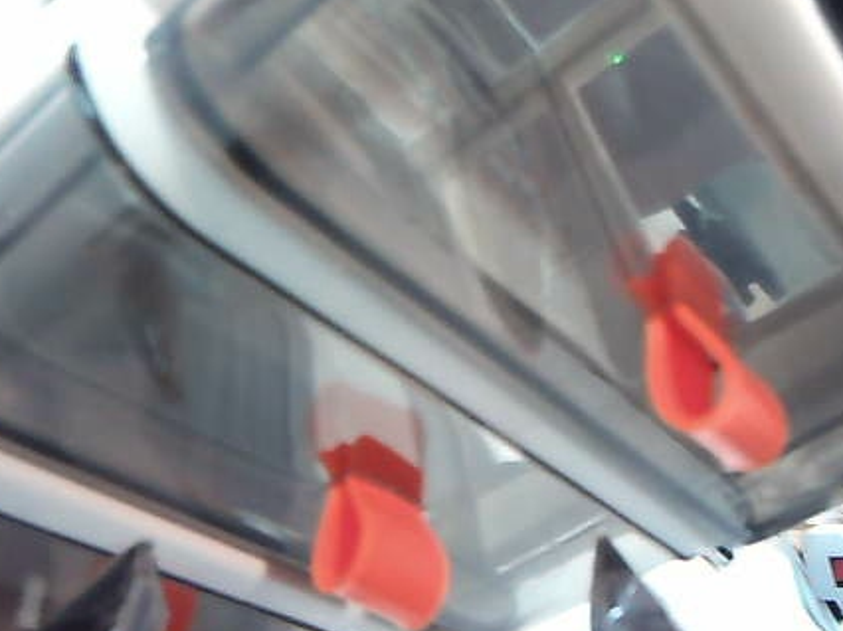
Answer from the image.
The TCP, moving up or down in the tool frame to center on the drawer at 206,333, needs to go 17 mm up.
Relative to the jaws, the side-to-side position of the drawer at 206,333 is 20 mm left.
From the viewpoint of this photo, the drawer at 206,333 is 103 mm away.
